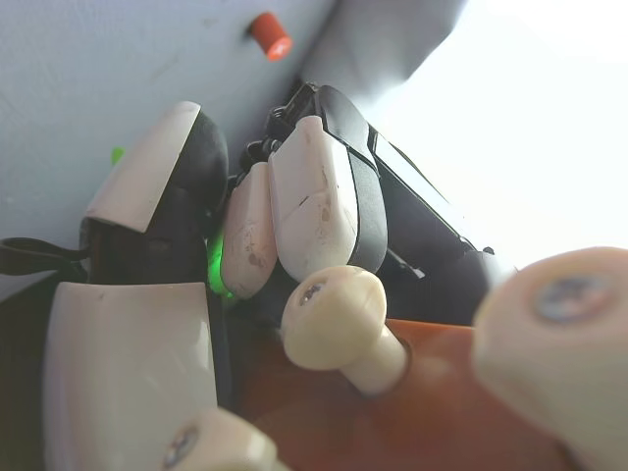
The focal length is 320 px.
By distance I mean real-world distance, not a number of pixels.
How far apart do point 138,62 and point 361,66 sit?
0.794 ft

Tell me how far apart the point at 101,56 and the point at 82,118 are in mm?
68

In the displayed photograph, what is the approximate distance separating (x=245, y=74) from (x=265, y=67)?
3.0cm

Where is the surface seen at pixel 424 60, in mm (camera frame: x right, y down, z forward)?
(95, -203, 345)

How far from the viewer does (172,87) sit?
0.319 meters

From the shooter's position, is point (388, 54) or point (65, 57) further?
point (388, 54)

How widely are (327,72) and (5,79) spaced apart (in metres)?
0.331

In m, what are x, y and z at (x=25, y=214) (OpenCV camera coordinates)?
(-0.335, -0.039, 0.340)

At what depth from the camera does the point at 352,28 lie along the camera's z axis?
1.228 ft

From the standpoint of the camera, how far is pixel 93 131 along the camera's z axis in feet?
0.988

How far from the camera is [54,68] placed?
219 mm

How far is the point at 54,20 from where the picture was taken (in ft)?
0.624

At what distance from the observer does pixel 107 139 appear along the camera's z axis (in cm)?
32.5

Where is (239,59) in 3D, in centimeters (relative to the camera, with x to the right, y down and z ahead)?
(-10.4, -20.7, 34.9)

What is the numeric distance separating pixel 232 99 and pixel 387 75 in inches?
7.70

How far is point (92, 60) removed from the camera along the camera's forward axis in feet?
0.767

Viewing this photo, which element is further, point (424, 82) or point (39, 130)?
point (424, 82)

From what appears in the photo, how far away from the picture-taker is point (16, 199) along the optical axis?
1.014ft

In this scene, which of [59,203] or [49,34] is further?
[59,203]

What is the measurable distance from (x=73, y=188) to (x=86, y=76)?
0.170 m

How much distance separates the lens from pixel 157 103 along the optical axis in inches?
12.85
